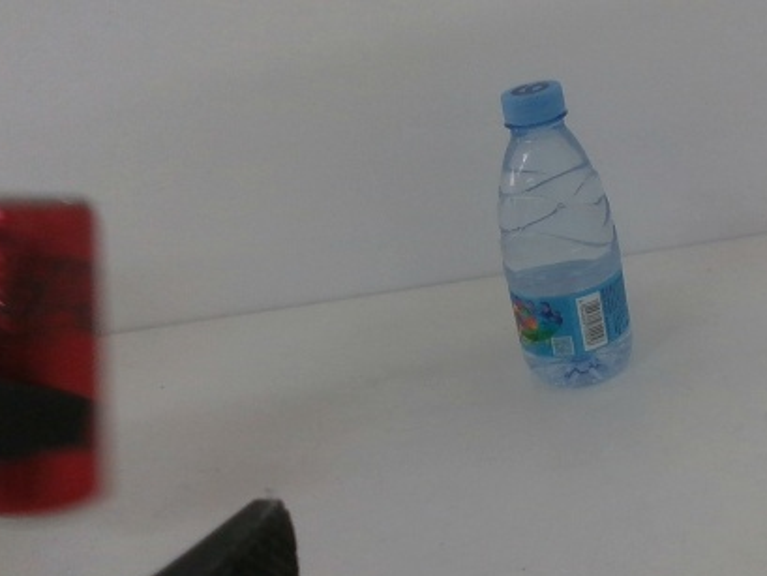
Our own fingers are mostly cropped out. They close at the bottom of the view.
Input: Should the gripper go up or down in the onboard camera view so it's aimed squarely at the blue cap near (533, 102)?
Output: up
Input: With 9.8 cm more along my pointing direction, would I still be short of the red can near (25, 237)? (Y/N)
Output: Y.
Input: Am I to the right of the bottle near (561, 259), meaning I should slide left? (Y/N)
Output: N.
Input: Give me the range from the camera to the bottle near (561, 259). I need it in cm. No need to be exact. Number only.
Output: 45
